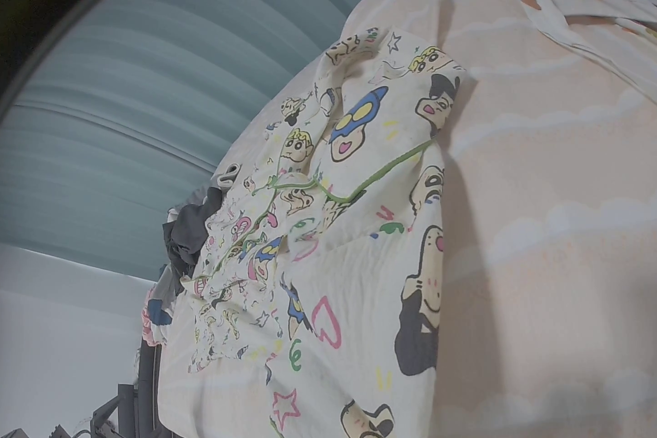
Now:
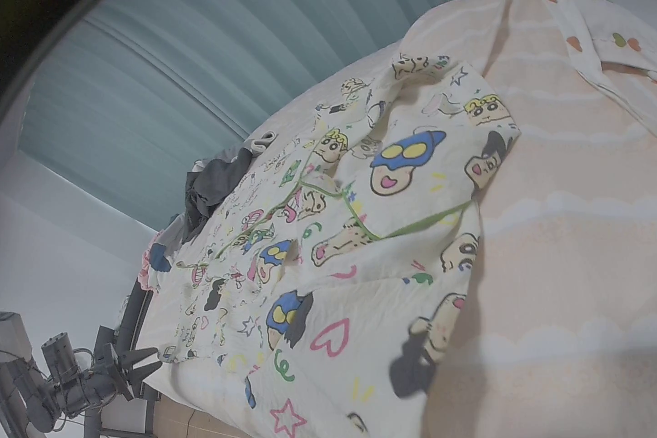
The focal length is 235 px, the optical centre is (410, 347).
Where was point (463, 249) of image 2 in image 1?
moved
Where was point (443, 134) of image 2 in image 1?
moved
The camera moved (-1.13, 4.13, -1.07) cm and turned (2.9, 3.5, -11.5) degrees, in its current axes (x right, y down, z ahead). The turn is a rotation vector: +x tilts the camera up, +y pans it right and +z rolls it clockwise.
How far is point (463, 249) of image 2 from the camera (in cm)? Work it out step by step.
In image 1: it moved, so can't triangulate
Depth ≈ 12.4 cm
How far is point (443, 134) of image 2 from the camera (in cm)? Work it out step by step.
In image 1: it moved, so can't triangulate
Depth ≈ 11.7 cm
